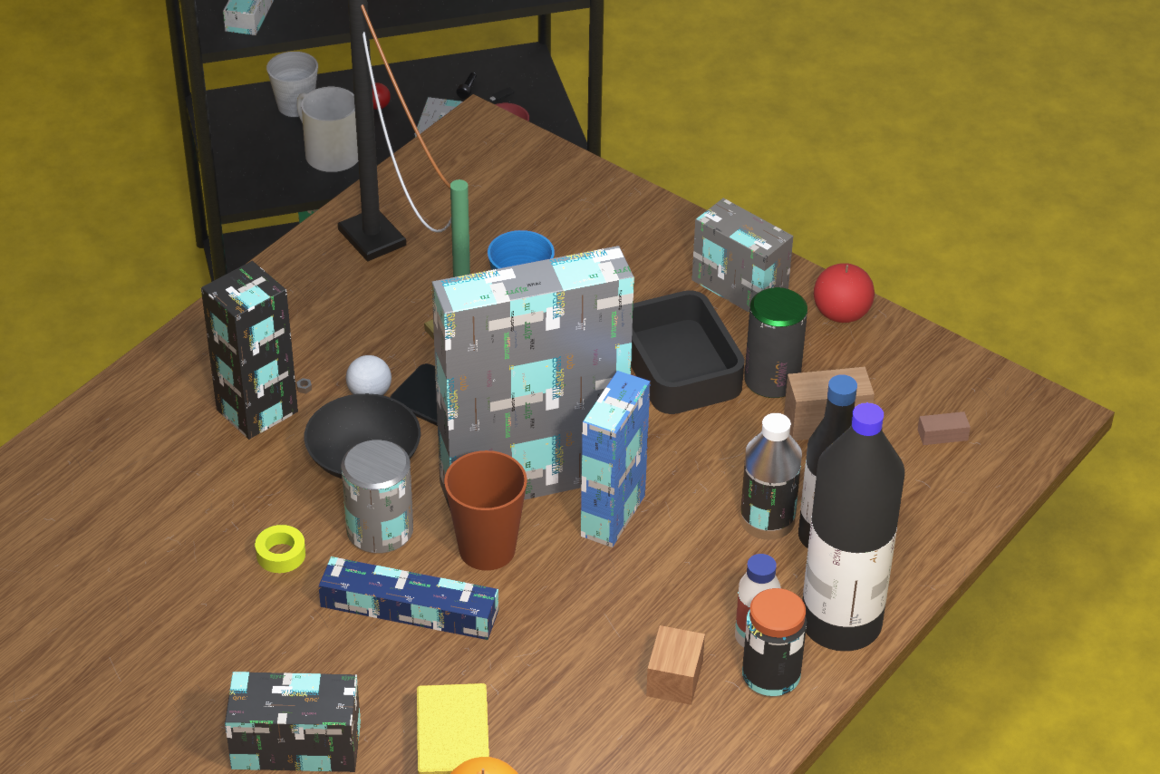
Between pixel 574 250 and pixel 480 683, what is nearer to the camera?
pixel 480 683

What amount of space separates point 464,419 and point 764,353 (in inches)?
15.46

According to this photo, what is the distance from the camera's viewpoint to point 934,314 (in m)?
4.132

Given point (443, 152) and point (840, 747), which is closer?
point (443, 152)

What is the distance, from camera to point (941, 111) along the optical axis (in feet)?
14.852

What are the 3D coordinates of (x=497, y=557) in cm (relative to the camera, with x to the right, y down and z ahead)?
(-9.0, 18.5, 268.3)

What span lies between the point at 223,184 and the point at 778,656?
1.635 meters

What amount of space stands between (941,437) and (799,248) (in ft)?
4.722

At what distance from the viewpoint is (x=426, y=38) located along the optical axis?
467.1 centimetres

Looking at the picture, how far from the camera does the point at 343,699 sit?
247.0 centimetres

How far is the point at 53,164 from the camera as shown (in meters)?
4.388

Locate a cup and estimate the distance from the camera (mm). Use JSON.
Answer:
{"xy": [486, 507], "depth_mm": 2719}

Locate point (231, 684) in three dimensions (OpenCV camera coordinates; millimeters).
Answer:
(-350, 299, 2482)

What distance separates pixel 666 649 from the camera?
8.408 feet

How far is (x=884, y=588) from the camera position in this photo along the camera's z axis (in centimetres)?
258.2

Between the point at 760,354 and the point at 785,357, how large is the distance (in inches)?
1.11

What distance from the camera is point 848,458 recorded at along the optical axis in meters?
2.454

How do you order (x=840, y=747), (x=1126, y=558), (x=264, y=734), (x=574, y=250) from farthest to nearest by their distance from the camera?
(x=1126, y=558)
(x=840, y=747)
(x=574, y=250)
(x=264, y=734)
